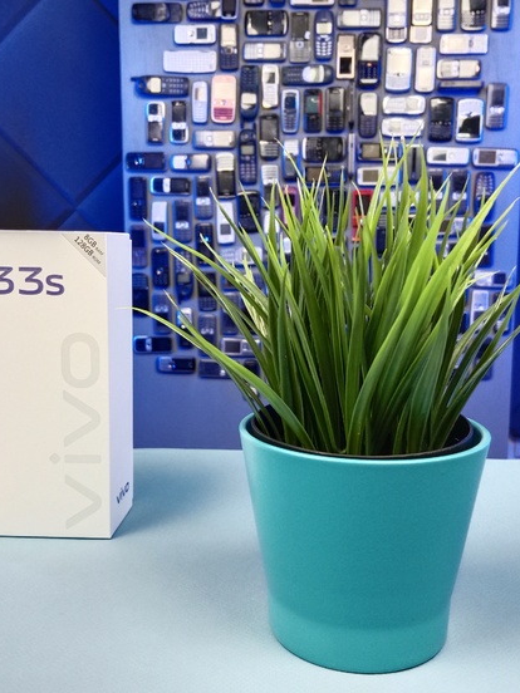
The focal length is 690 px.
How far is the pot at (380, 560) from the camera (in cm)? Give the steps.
Endpoints: (247, 417), (431, 659)
Real size ≈ 13.5 cm
Size in pixels = √((431 − 247)² + (659 − 417)²) = 304 px
Distance from the camera = focal length × real size / size in pixels = 690 × 13.5 / 304 = 30.6 cm
